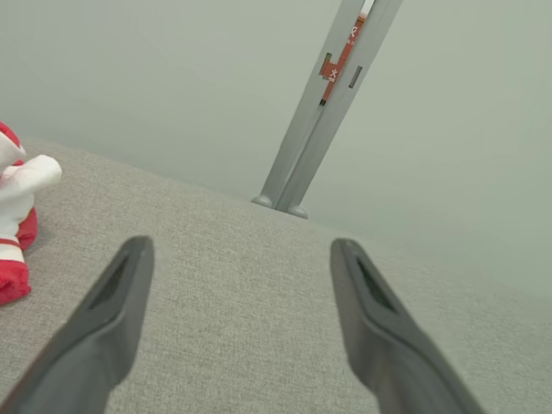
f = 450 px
Question: depth of point (15, 256)
A rough figure will do.
Answer: 242 mm from the camera.

Question: Assess if point (467, 16) is at a larger distance from the camera than point (329, 195).
Answer: no

Question: Where along the depth axis is point (511, 32), counting from the camera? A rough figure will do.
Answer: Around 710 mm.

Question: What's the z-distance of point (88, 166) from the camera? A rough figure will do.
Answer: Roughly 418 mm.

